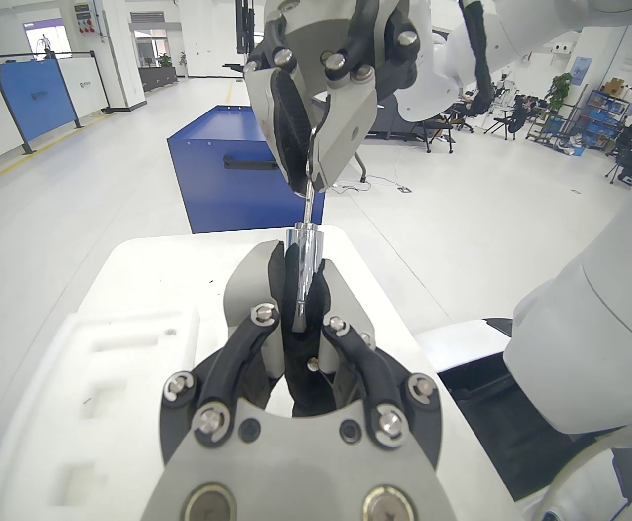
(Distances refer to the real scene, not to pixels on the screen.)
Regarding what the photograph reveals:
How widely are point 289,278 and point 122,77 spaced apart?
6.700 meters

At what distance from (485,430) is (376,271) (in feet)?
3.378

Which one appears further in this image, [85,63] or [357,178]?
[85,63]

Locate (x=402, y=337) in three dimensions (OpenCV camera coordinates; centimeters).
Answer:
(17.9, 13.0, 41.9)

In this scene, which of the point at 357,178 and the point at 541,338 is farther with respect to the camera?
the point at 357,178

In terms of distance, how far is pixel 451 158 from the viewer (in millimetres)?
3671

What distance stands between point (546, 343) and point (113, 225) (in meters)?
2.273

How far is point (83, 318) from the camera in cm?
36.9

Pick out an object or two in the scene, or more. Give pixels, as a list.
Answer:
- key (309,207)
- cable lock (307,244)

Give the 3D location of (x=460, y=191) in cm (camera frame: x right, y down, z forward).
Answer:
(184.1, -85.6, 267.3)

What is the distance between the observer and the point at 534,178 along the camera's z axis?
3.249 m

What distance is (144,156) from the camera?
2.848 metres

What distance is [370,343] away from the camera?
0.275 feet

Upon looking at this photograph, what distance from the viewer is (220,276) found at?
517mm

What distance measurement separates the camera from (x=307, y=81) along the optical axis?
127mm

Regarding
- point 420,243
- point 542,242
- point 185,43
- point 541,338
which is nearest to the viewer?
point 541,338

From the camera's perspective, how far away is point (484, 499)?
0.805 ft

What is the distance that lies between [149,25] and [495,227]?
8.063 metres
